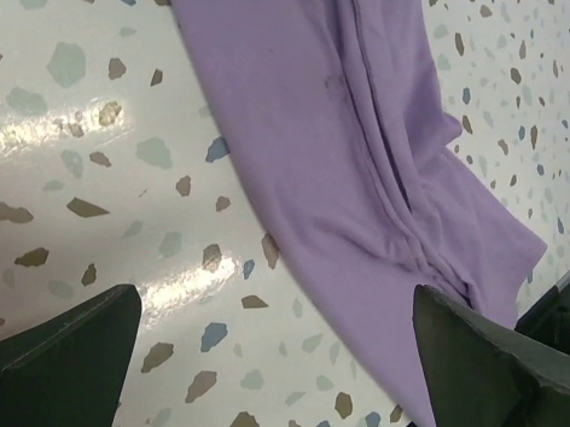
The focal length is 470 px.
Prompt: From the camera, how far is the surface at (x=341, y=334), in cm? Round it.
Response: 31 cm

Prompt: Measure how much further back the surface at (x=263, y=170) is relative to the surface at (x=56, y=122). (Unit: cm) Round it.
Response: 6 cm

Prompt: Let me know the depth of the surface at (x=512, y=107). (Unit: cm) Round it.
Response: 46 cm

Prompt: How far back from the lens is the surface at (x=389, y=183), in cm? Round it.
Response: 34 cm

